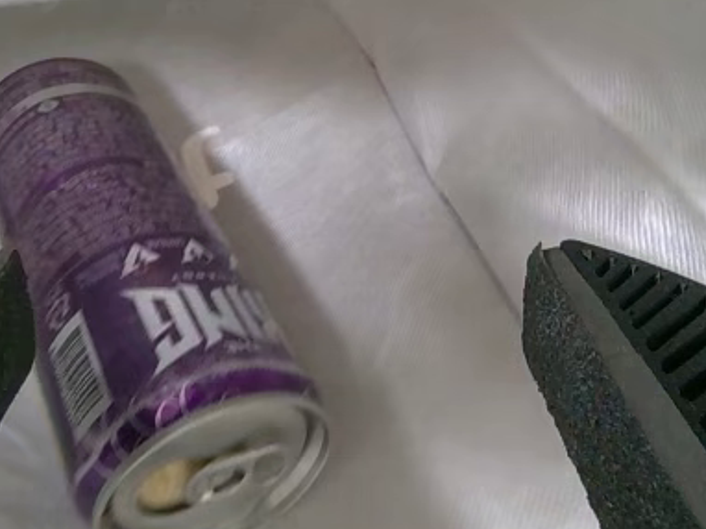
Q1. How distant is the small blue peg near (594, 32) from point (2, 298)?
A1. small blue peg not found

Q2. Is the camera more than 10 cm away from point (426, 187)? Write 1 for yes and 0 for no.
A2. 1

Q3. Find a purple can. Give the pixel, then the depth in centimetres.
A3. (145, 304), 15.9 cm

